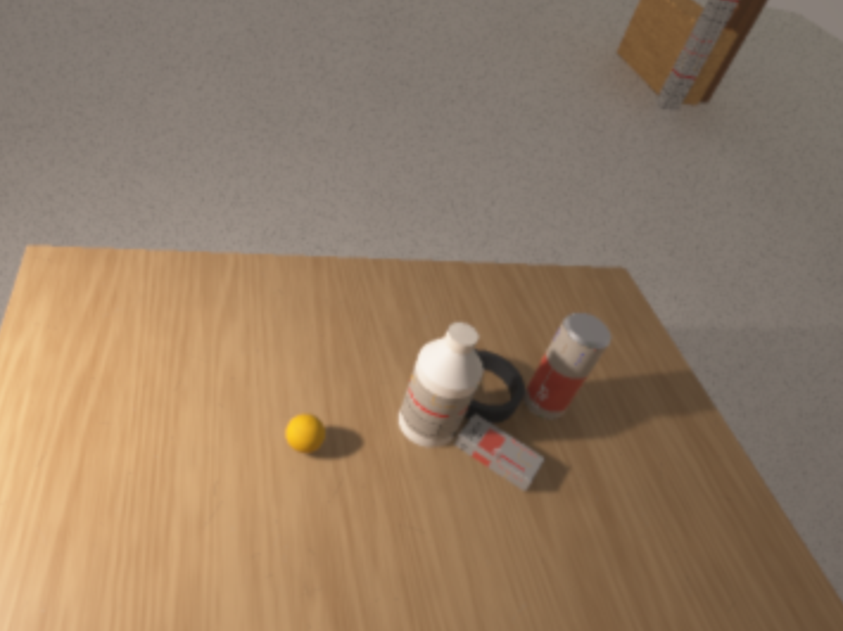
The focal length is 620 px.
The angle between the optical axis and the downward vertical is 48°.
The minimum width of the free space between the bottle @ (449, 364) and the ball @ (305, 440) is 4 inches.
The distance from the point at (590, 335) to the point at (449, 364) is 6 inches.
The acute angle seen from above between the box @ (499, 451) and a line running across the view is 32°.
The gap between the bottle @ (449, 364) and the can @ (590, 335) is 4 inches.
